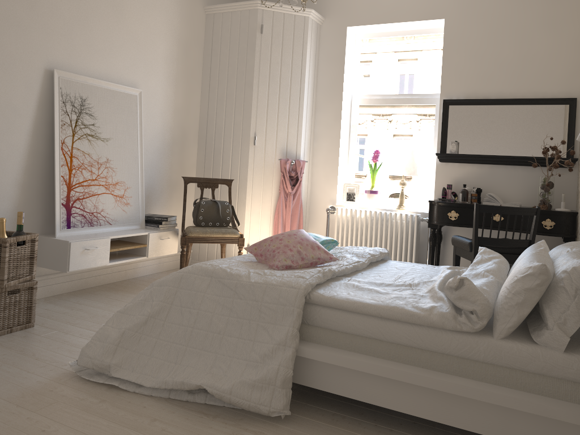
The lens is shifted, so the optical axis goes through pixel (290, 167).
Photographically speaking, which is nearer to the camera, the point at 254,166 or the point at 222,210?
the point at 222,210

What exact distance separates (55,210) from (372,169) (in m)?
2.84

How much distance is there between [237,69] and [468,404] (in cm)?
370

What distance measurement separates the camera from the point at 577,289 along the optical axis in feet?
5.79

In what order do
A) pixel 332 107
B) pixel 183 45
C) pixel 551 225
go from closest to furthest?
1. pixel 551 225
2. pixel 183 45
3. pixel 332 107

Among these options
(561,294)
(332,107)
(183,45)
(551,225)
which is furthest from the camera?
(332,107)

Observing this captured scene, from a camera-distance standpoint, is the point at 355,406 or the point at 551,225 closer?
the point at 355,406

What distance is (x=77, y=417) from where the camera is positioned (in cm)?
192

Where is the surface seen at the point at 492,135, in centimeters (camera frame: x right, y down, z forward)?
(176, -27, 435)

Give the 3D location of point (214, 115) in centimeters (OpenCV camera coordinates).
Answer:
(-74, -51, 492)

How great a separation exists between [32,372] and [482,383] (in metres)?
1.94

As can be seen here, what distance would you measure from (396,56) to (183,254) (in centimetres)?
286

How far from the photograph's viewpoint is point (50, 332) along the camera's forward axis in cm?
283

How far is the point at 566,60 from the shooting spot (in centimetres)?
412

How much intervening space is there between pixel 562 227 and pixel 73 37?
3875 millimetres

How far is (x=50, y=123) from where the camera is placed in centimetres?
350

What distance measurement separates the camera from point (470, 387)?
69.0 inches

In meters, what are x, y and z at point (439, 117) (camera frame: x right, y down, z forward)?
(1.36, -0.45, 4.57)

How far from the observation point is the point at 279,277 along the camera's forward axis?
2232 millimetres

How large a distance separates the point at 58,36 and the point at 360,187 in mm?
3083

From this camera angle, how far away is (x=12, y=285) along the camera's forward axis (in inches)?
109

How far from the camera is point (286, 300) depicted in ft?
6.89

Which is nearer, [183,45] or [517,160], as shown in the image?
[517,160]
